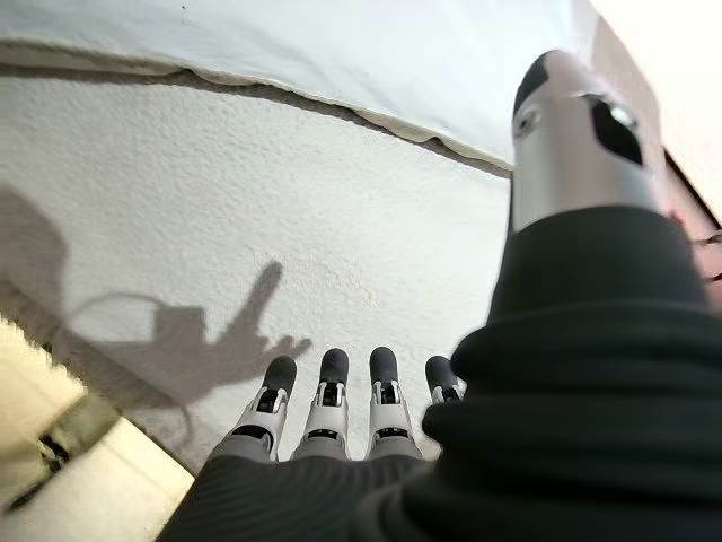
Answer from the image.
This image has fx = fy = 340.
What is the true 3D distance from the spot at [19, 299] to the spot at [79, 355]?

Approximately 6.0cm.

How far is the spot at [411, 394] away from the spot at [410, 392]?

Approximately 0.2cm.

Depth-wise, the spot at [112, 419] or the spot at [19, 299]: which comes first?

The spot at [19, 299].

